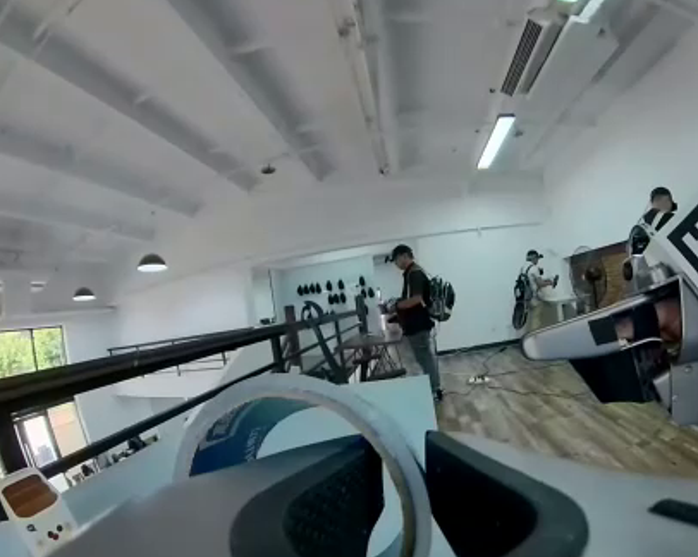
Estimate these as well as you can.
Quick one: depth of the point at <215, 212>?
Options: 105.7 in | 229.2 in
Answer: 229.2 in
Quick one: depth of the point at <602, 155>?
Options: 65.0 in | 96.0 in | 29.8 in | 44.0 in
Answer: 96.0 in
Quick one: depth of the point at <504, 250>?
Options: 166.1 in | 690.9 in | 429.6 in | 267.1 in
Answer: 166.1 in
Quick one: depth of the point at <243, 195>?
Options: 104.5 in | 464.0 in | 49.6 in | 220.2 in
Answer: 220.2 in
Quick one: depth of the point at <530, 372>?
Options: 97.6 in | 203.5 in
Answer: 97.6 in
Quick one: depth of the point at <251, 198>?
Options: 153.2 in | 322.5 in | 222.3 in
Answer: 222.3 in
